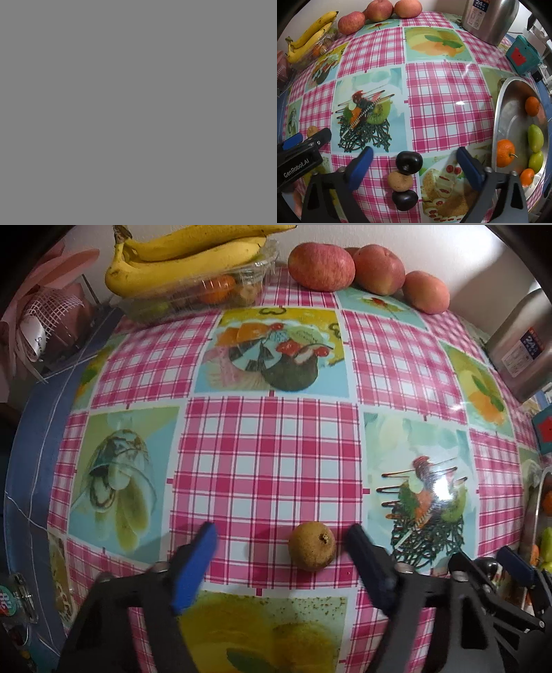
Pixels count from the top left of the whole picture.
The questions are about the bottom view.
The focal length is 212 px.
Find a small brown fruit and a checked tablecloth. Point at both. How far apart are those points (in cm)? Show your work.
Small brown fruit: at (312, 546), depth ≈ 9.8 cm
Checked tablecloth: at (270, 449), depth ≈ 13.3 cm
Difference across the image ≈ 5.5 cm
Depth difference = 13.3 − 9.8 = 3.5 cm
Total distance = √(difference across the image² + depth difference²) = √(5.5² + 3.5²) = 6.5 cm
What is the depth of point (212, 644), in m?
0.100
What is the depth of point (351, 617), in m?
0.107
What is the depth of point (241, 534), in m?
0.120
